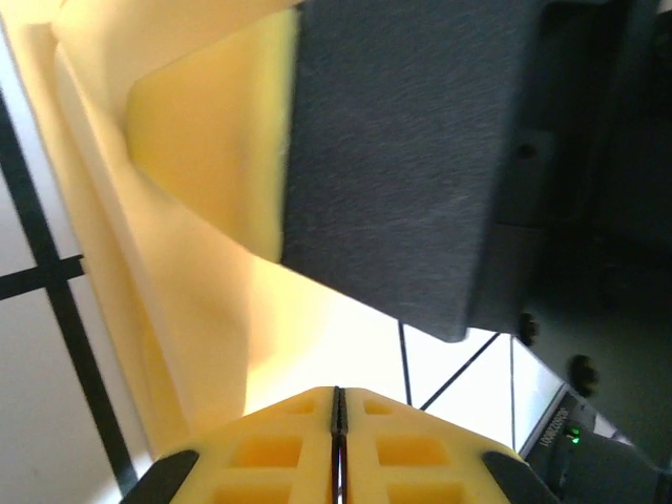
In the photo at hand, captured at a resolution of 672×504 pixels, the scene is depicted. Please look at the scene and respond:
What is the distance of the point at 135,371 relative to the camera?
0.09 m

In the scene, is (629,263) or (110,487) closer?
(629,263)

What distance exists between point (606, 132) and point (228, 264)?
0.08 m

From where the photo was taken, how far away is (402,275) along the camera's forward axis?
61 millimetres

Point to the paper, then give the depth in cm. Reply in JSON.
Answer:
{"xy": [189, 315], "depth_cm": 9.5}

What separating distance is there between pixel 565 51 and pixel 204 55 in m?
0.06

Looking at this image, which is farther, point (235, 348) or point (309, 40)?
point (235, 348)

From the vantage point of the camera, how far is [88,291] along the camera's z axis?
81mm

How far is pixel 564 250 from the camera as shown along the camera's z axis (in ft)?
0.23

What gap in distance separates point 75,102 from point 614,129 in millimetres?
90

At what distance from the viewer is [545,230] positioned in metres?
0.07

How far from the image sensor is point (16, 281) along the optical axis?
72 mm

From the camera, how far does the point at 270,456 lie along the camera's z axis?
72mm

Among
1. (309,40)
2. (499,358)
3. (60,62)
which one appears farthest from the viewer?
(499,358)

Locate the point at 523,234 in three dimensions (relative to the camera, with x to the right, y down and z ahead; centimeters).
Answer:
(3.2, -0.3, 6.9)

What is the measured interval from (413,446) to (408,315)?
24 mm

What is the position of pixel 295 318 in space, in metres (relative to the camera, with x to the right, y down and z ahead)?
(-0.011, 0.018, 0.120)

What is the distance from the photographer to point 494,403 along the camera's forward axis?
0.23m
